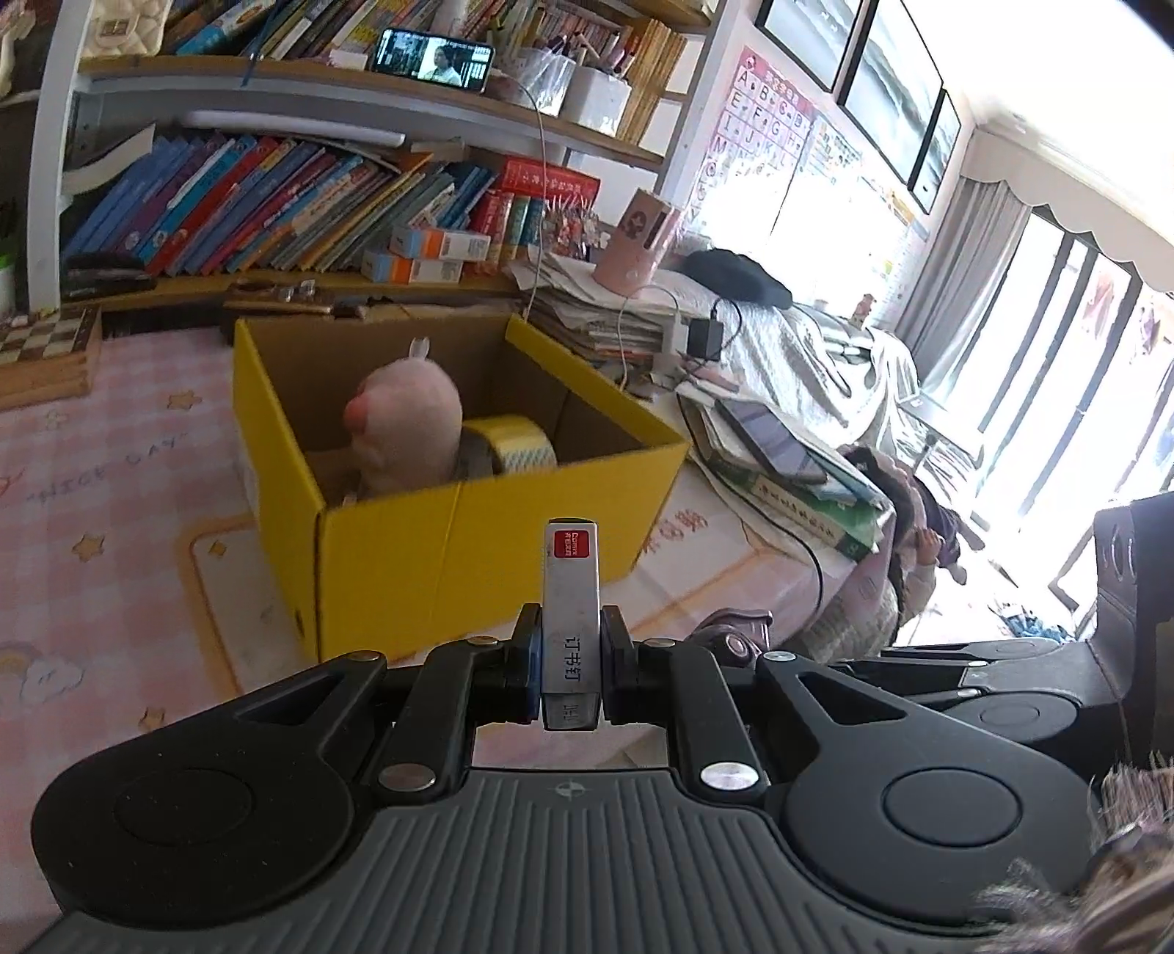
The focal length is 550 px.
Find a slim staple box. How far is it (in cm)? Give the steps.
Position in the image: (571, 624)
Edge pixels: (541, 624), (601, 624)
Size in pixels = 601 - 541 = 60 px
True size ~ 1.4 cm
Depth = focal length * true size / size in pixels = 550 * 1.4 / 60 = 12.8 cm
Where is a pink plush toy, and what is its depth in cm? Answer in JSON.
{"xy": [408, 423], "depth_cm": 32.4}
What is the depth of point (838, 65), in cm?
128.7
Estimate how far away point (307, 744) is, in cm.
6.2
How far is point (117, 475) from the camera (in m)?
0.31
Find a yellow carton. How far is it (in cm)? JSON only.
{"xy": [470, 544], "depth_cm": 26.5}
